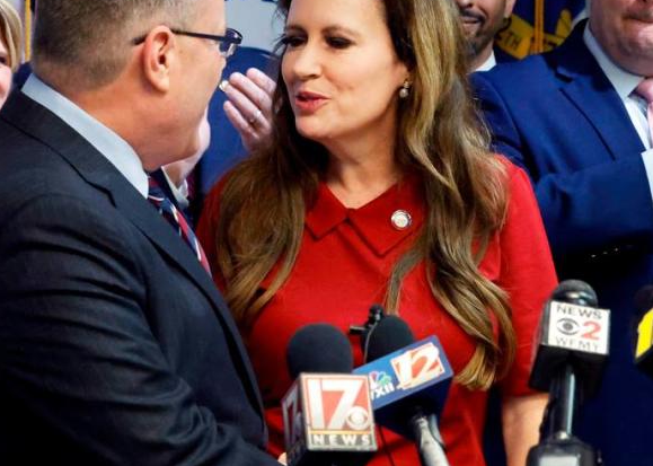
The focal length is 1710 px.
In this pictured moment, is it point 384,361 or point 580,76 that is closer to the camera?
point 384,361

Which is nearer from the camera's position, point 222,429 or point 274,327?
point 222,429

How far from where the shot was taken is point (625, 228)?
11.3 feet

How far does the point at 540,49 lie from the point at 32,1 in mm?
1880

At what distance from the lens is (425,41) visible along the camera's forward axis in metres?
3.08

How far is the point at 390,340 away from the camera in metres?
2.20

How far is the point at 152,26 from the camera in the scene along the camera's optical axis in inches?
96.5

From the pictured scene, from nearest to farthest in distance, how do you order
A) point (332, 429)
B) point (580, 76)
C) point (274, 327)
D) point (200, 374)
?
point (332, 429)
point (200, 374)
point (274, 327)
point (580, 76)

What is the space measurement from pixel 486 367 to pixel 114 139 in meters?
0.84

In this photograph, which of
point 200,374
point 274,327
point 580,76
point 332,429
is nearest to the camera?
point 332,429

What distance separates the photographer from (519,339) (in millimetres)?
2973

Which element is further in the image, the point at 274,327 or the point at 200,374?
the point at 274,327

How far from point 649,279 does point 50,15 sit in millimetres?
1557

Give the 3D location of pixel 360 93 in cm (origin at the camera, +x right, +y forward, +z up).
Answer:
(6, 305, 25)

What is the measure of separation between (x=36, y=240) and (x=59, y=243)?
3cm

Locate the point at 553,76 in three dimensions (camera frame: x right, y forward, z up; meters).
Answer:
(0.49, 3.76, 0.34)

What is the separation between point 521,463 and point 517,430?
0.07m

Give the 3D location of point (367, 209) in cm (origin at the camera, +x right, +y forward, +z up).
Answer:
(7, 306, 4)

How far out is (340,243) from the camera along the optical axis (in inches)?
119

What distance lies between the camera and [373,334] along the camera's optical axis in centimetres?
222

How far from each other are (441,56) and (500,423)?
80 cm

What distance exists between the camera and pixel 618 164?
350 centimetres

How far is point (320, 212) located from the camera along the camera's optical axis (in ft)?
10.1
